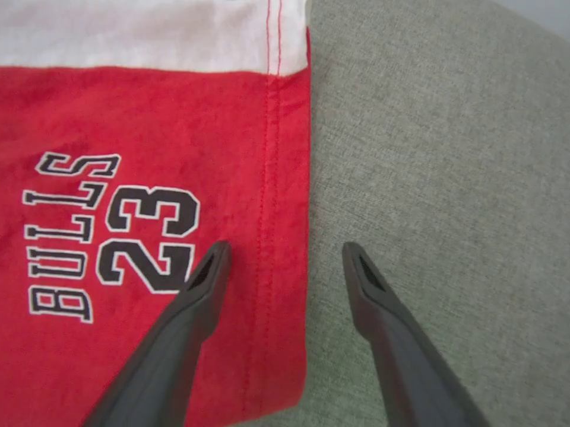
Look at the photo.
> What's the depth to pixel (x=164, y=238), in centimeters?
Approximately 10.7 centimeters.
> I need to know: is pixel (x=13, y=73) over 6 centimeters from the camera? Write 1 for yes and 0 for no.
1
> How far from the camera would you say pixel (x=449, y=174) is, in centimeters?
Approximately 13.7 centimeters.
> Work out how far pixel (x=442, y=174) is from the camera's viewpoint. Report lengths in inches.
Approximately 5.4 inches.
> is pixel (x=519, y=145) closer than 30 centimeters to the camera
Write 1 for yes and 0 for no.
1
